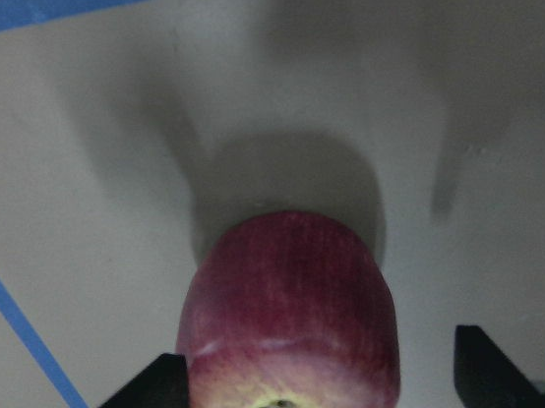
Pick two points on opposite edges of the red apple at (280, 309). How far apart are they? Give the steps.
Real size ≈ 7.1 cm
Endpoints: (183, 309), (393, 309)
Size in the image = 393 - 183 = 210 px
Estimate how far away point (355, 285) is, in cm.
14.5
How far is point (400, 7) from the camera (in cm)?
13.7
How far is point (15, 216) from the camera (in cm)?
18.0
